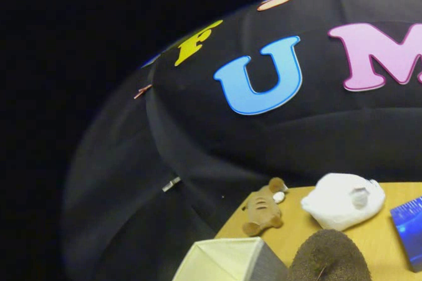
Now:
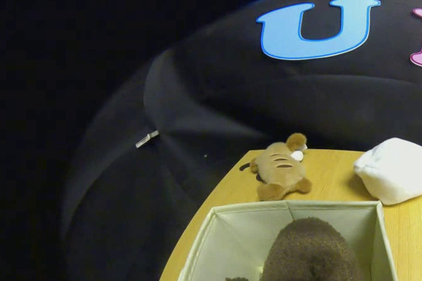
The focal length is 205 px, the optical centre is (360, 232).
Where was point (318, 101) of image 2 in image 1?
[289, 146]
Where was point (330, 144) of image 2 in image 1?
[308, 181]
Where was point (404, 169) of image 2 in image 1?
[330, 202]
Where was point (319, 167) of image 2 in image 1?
[294, 204]
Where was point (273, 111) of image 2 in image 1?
[261, 159]
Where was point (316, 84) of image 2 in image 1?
[282, 132]
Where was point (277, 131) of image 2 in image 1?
[269, 174]
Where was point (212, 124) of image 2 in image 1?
[221, 171]
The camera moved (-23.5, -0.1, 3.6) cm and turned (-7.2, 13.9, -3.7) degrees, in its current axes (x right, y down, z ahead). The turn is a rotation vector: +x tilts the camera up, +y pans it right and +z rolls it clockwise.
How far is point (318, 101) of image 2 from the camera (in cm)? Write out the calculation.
In image 1: (289, 146)
Lens distortion: too large to triangulate
Depth by eye ≈ 46.0 cm
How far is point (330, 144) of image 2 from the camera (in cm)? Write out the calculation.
In image 1: (308, 181)
Lens distortion: too large to triangulate
Depth by eye ≈ 59.6 cm
